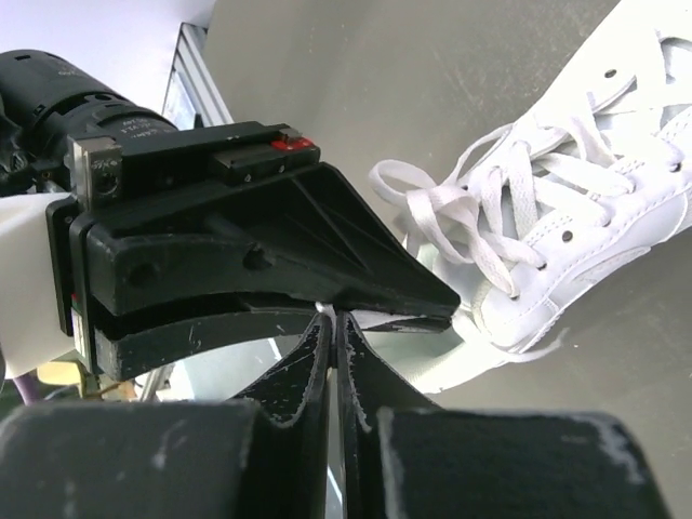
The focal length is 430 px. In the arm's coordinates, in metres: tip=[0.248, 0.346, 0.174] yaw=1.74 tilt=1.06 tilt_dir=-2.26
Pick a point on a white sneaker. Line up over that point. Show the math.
White sneaker: at (582, 184)
Going straight down, the gripper lands at: (541, 272)
Offset right in the image ≈ 0.054 m
Offset up in the image ≈ 0.048 m
Image right, in the arm's axes = (cos(yaw), sin(yaw)) = (cos(1.74), sin(1.74)) = (-0.168, 0.986)
Image up, in the arm's axes = (-sin(yaw), cos(yaw)) = (-0.986, -0.168)
Move = offset right × image right + offset up × image up = 0.054 × (-0.168, 0.986) + 0.048 × (-0.986, -0.168) = (-0.056, 0.045) m
Goal = tip + move = (0.248, 0.346) + (-0.056, 0.045) = (0.192, 0.391) m
Distance to move = √((-0.056)² + 0.045²) = 0.072 m
Lined up to begin with (within 0.02 m)? 0.072 ≥ 0.02, so no
